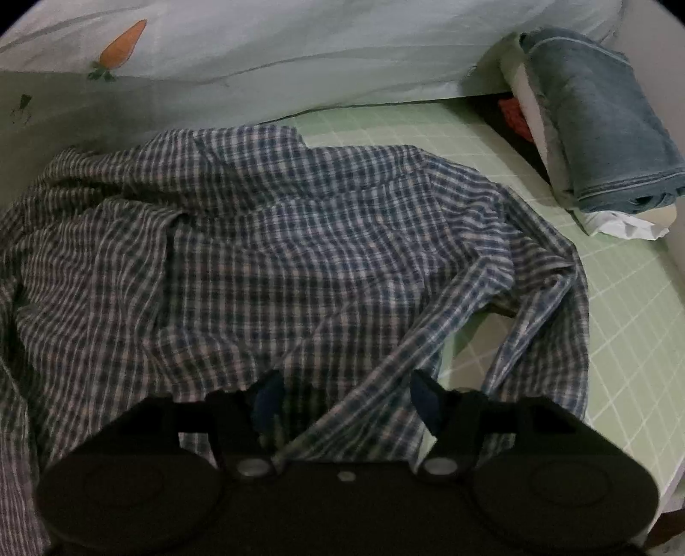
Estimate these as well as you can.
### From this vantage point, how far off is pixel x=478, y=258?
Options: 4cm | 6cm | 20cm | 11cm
20cm

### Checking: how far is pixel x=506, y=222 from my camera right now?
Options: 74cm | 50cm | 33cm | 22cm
22cm

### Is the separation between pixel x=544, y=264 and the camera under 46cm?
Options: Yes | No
Yes

